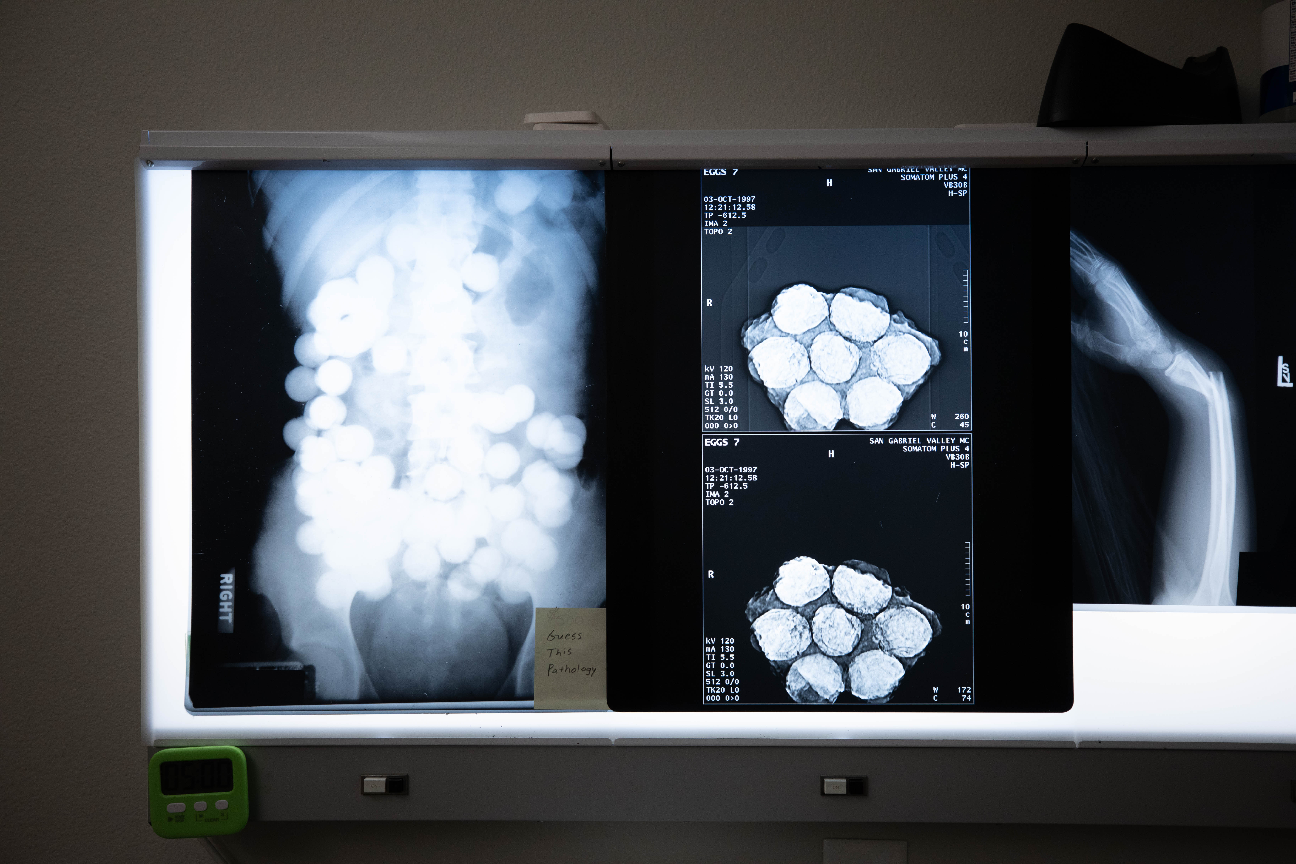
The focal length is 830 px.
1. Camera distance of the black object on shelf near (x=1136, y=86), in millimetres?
About 631 millimetres.
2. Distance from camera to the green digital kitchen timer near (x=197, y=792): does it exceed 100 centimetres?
No.
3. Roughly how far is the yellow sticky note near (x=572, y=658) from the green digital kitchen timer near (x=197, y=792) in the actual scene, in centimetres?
About 30.0 centimetres.
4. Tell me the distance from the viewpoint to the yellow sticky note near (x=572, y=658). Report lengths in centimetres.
About 64.0 centimetres.
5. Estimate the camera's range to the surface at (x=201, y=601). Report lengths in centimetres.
About 64.4 centimetres.
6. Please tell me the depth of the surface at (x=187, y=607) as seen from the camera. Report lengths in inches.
About 25.4 inches.
